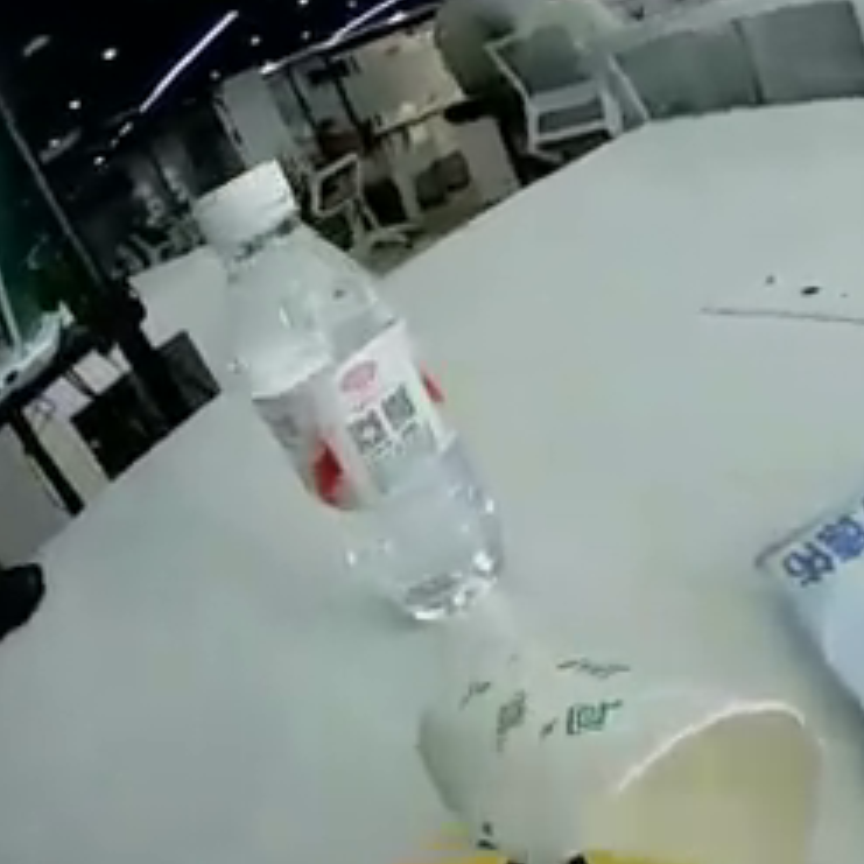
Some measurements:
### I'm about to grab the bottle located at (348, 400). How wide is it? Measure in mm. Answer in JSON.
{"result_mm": 57}

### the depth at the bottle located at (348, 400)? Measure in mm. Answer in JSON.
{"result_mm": 241}

